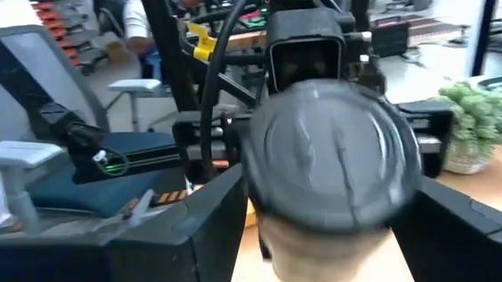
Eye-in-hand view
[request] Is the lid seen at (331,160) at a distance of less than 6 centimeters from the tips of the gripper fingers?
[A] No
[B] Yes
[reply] B
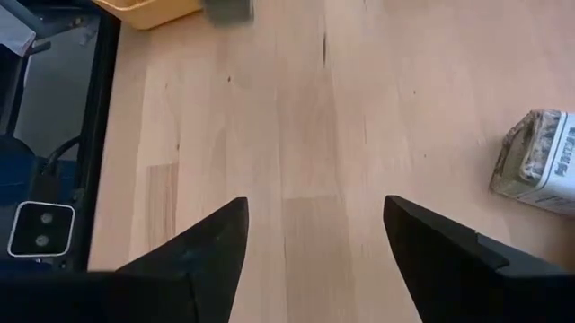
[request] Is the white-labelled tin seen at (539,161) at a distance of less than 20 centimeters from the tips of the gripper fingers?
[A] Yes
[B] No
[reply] A
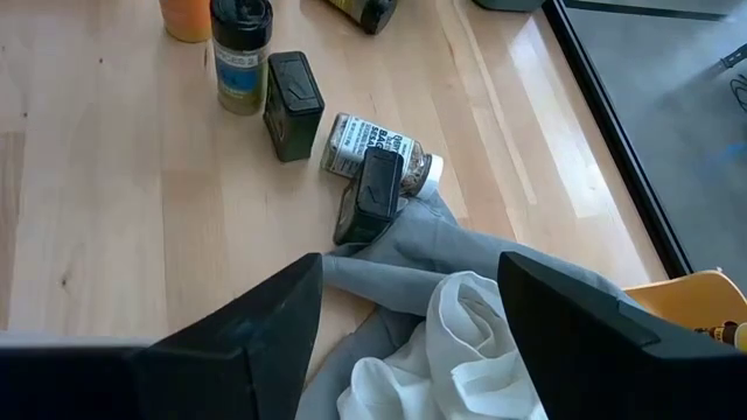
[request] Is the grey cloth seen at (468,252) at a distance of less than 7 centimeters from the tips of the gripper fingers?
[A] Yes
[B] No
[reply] B
